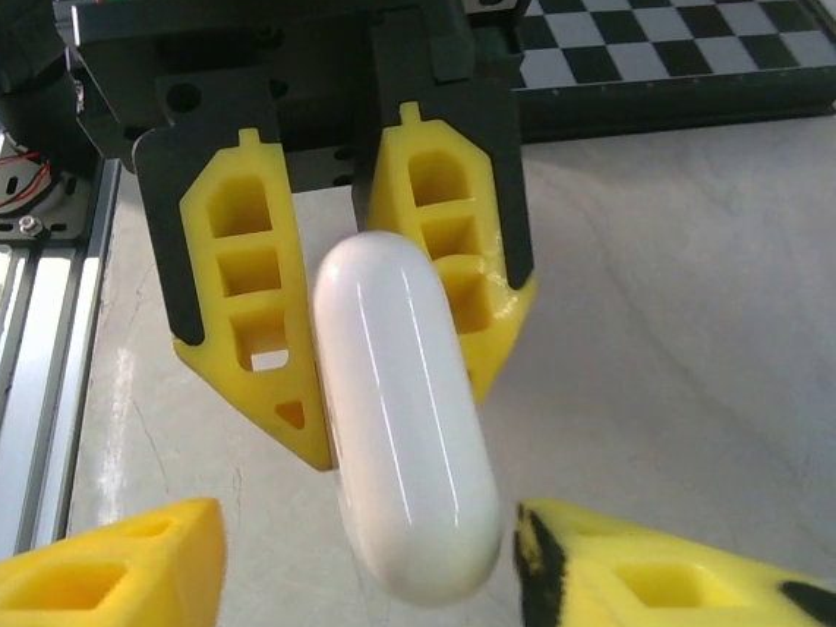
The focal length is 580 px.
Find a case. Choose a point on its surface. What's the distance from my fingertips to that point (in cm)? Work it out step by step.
Where the fingertips would meet: at (369, 529), depth ~ 9.3 cm
Case: at (404, 413), depth ~ 8.1 cm
Ahead = object depth - fingertip depth = 8.1 - 9.3 = -1.2 cm
Right of the fingertips ~ 0.5 cm
Down from the fingertips ~ -2.1 cm
Total distance = sqrt(ahead**2 + right**2 + down**2) = sqrt((-1.2)**2 + 0.5**2 + (-2.1)**2) = 2.5 cm
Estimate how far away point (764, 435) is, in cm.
36.6
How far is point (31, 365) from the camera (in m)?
0.351
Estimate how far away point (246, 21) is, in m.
0.103
